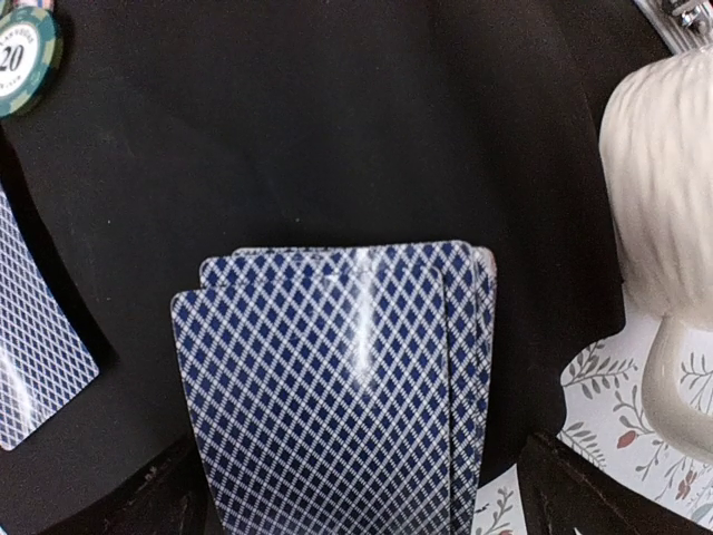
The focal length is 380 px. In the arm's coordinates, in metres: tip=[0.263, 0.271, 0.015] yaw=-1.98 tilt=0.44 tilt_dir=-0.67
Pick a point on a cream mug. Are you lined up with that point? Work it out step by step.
Cream mug: at (657, 125)
Going straight down, the gripper lands at: (363, 459)
Gap right in the image ≈ 0.080 m
Gap up in the image ≈ 0.088 m
Image right, in the arm's axes = (cos(yaw), sin(yaw)) = (cos(-1.98), sin(-1.98)) = (-0.398, -0.917)
Image up, in the arm's axes = (-sin(yaw), cos(yaw)) = (0.917, -0.398)
Move = gap right × image right + gap up × image up = 0.080 × (-0.398, -0.917) + 0.088 × (0.917, -0.398) = (0.049, -0.108) m
Target = tip + move = (0.263, 0.271) + (0.049, -0.108) = (0.312, 0.163) m
Length of the move = √(0.049² + (-0.108)²) = 0.119 m
Lined up (within 0.02 m)? 0.119 ≥ 0.02, so no
